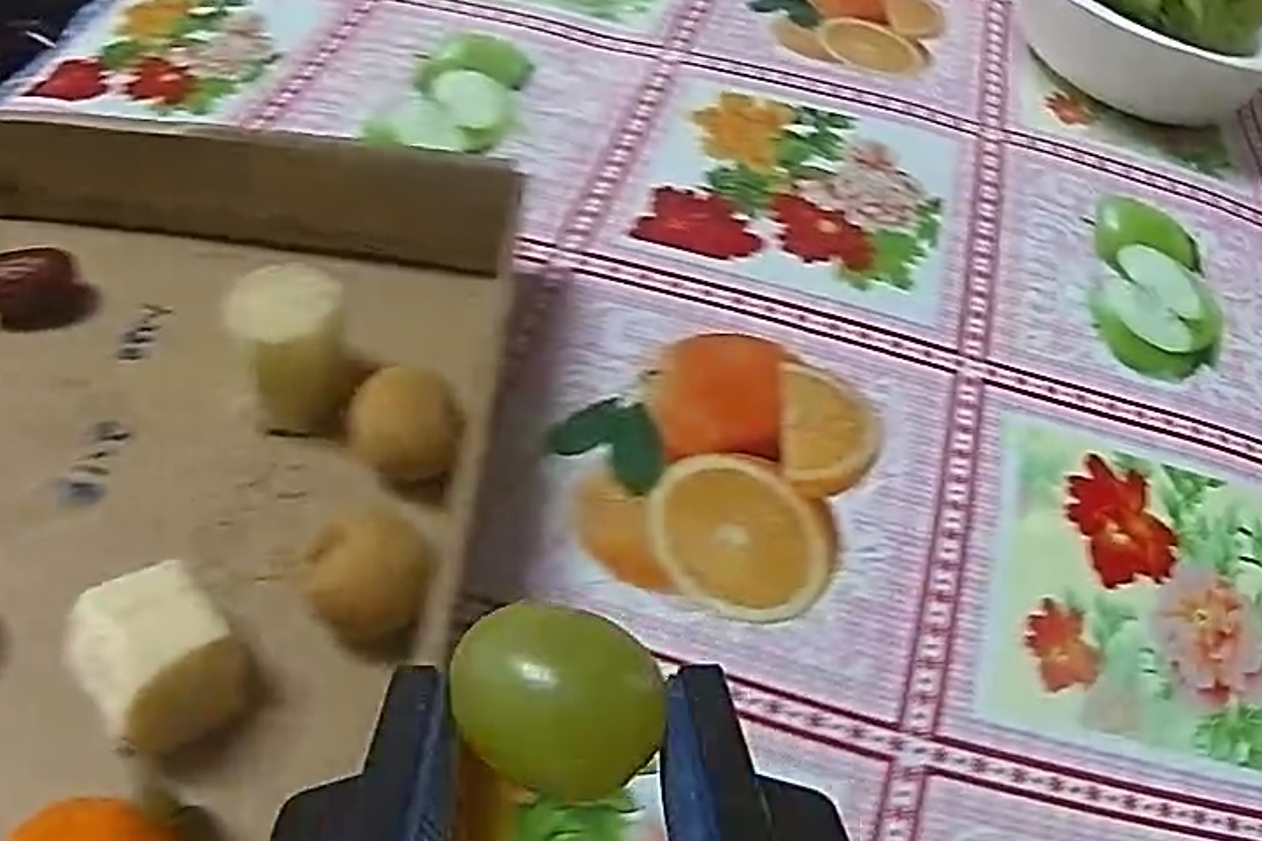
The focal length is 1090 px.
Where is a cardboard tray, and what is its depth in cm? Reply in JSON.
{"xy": [188, 160], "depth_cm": 29.7}
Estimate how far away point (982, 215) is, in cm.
33.6
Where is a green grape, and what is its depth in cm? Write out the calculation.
Location: (560, 696)
Edges: (556, 604), (556, 805)
Span in pixels = 805 - 604 = 201 px
True span ~ 2.3 cm
Depth = focal length * true span / span in pixels = 1090 * 2.3 / 201 = 12.5 cm
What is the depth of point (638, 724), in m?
0.116
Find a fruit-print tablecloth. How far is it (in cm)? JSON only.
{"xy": [1136, 497], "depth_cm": 26.4}
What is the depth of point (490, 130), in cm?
36.1
